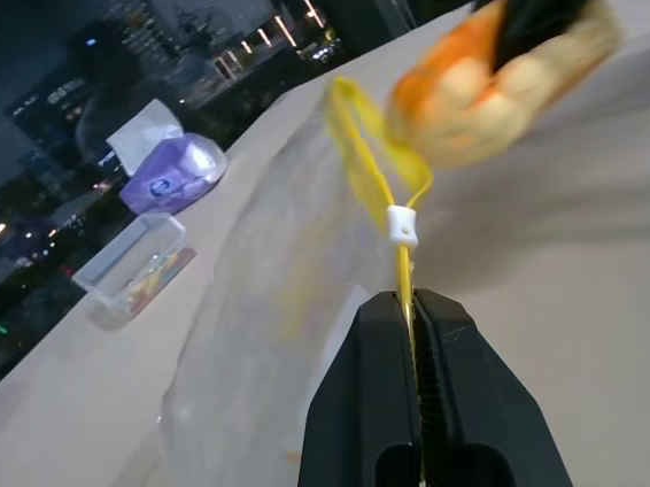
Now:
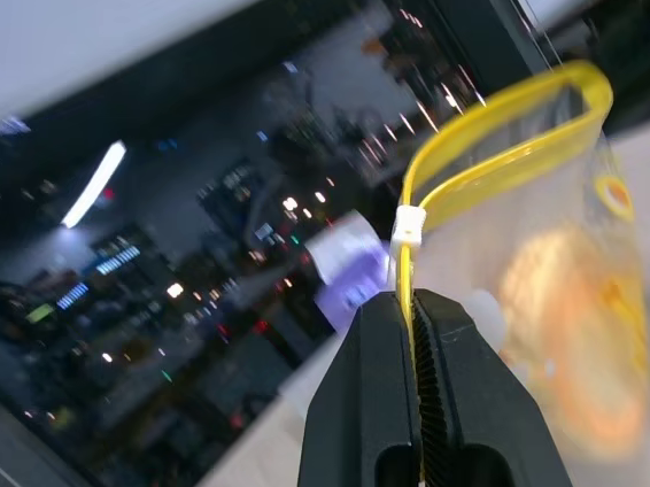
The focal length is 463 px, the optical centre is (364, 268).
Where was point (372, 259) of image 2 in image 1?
[178, 150]
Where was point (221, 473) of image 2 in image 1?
[20, 372]
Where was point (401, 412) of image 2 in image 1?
on the gripper
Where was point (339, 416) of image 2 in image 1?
on the gripper
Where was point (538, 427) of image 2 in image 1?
on the gripper
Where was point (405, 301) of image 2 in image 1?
on the gripper
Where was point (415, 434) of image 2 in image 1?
on the gripper
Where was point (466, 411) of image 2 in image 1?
on the gripper
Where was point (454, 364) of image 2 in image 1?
on the gripper
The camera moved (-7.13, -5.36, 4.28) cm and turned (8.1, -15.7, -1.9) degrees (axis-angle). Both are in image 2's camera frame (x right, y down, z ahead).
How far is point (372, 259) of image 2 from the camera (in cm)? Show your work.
Match in image 1: (178, 150)
Lens distortion: small
Corrected for the turn = (178, 150) rotated by (-8.1, 15.7, 1.9) degrees = (319, 220)
Shift in x = 319 − 372 = -53 px
Pixels from centre = 319 − 364 = -45 px
Depth = (focal length × move right − pixels from centre × move ahead) / shift = (463 × (-7.13) − (-45) × 4.28) / (-53) = (-3301.19 − (-192.6)) / (-53) = -3108.59 / (-53) = 58.7 cm
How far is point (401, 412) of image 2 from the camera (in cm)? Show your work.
Match in image 1: it moves with the camera, so can't triangulate
Depth ≈ 6.5 cm
